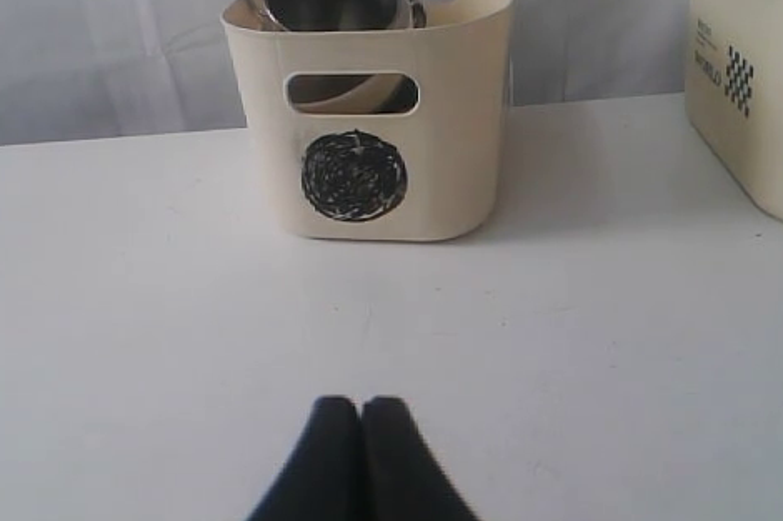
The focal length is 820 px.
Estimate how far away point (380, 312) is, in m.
0.47
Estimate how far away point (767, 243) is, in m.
0.49
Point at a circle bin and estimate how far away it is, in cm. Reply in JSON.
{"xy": [408, 175], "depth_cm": 49.2}
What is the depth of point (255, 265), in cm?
52.3
